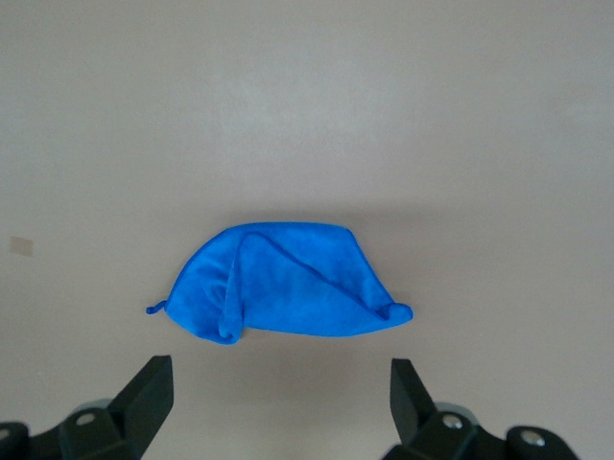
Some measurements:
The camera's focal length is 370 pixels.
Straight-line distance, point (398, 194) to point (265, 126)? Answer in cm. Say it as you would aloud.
Twenty centimetres.
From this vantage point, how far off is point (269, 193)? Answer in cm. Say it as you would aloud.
Forty-nine centimetres.
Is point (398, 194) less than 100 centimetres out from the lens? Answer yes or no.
Yes.
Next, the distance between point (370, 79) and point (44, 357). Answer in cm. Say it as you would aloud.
Sixty centimetres.
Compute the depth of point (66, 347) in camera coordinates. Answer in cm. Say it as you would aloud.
Fifty-three centimetres.
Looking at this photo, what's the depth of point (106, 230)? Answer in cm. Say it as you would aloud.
Fifty centimetres.
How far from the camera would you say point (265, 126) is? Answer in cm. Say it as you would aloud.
Forty-eight centimetres.
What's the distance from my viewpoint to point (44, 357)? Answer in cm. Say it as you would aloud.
Fifty-three centimetres.
